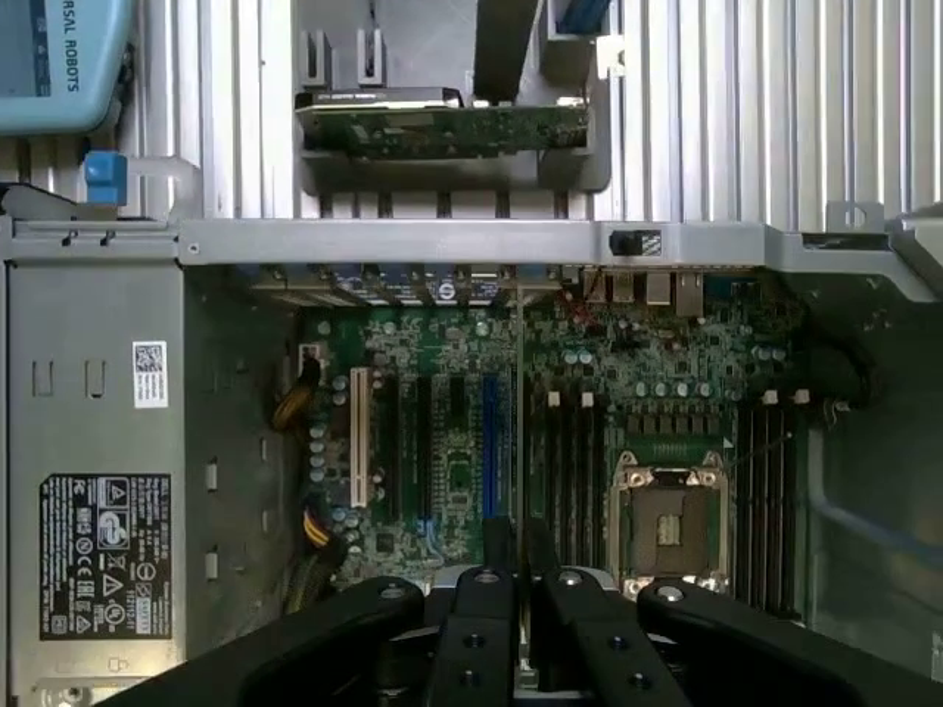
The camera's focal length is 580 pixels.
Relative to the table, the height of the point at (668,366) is 0.020 m.
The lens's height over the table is 0.389 m.
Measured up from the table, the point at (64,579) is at 0.166 m.
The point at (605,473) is 0.020 m above the table.
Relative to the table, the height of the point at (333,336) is 0.019 m.
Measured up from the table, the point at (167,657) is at 0.165 m.
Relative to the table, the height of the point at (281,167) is 0.000 m.
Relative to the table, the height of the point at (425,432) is 0.022 m.
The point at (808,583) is 0.023 m above the table.
